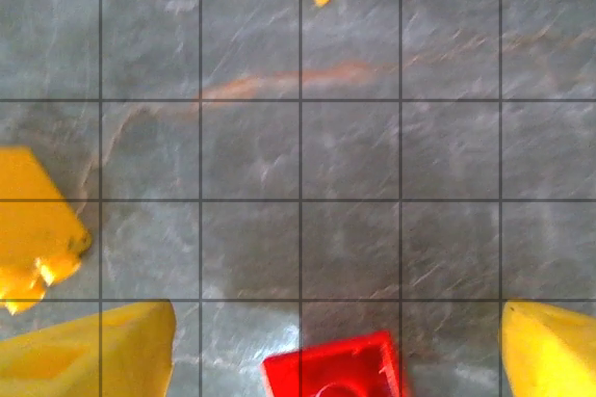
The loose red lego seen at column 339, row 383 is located 20 millimeters from the end effector's fingertips.
